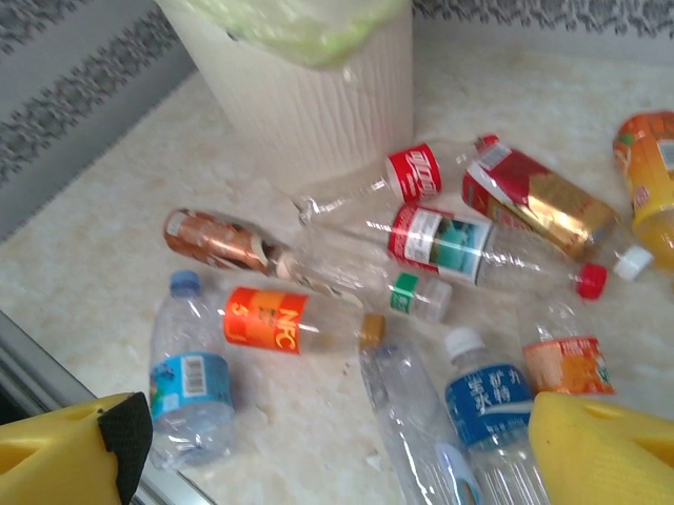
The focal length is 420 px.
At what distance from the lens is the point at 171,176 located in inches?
24.75

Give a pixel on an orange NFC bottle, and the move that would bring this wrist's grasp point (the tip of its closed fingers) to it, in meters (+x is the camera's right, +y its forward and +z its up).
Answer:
(284,321), offset (-0.048, 0.283, -0.023)

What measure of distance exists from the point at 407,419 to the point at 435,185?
24.8 centimetres

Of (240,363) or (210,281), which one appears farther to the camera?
(210,281)

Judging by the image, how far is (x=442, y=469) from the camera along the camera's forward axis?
12.61 inches

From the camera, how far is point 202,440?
348mm

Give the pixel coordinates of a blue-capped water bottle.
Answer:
(190, 379)

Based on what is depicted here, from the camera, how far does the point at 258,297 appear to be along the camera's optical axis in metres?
0.393

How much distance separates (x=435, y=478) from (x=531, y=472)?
0.072 meters

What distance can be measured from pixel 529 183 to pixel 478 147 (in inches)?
3.90

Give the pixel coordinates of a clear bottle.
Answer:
(405, 421)

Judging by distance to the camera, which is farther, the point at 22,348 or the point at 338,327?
the point at 22,348

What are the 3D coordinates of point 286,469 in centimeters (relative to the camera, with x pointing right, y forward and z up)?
(-4.4, 35.9, -18.6)

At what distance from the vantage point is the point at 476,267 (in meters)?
0.375

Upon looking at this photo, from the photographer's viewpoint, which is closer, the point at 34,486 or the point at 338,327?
the point at 34,486

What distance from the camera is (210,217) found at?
478 millimetres

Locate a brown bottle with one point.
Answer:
(216,241)

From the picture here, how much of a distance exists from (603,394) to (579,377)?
0.062 ft

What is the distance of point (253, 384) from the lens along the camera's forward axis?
1.346 ft

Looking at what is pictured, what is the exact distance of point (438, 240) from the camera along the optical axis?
1.272ft

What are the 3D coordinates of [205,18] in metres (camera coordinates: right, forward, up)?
(-0.108, 0.337, 0.196)
